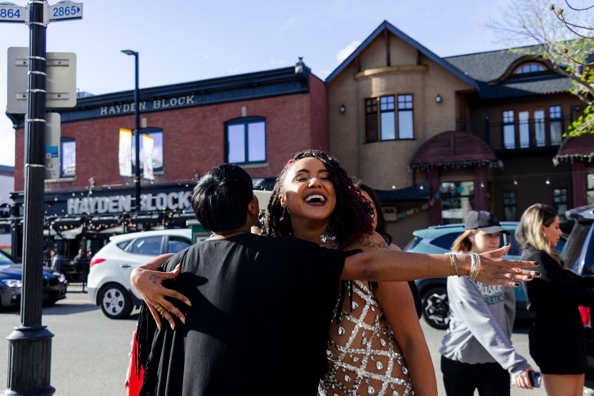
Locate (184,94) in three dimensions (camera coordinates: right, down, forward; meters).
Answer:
(-4.35, -4.02, 19.19)

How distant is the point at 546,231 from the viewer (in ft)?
11.2

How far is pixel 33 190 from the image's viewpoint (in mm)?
4172

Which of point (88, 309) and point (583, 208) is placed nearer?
point (583, 208)

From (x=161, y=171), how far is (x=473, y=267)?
18.6 m

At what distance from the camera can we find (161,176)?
19.3 metres

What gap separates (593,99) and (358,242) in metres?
13.5

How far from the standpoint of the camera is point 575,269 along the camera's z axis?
4285 millimetres

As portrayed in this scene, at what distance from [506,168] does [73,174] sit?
17712mm

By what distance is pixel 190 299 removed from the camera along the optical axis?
1.77 metres

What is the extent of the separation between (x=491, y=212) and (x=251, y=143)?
31.2 feet

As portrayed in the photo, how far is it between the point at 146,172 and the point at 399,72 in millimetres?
10025

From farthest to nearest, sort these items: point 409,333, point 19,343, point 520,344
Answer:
point 520,344
point 19,343
point 409,333

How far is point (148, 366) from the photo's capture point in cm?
187

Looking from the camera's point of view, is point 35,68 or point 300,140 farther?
point 300,140

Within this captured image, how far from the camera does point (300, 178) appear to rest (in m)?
2.13

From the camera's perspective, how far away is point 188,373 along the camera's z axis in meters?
1.68

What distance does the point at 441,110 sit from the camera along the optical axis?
57.5 ft

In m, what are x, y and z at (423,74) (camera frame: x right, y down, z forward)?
(4.55, -4.45, 17.83)

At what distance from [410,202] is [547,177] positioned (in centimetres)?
620

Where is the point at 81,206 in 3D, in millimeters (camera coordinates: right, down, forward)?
(-8783, 355, 20219)

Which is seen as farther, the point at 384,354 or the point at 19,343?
the point at 19,343

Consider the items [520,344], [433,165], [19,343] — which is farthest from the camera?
[433,165]
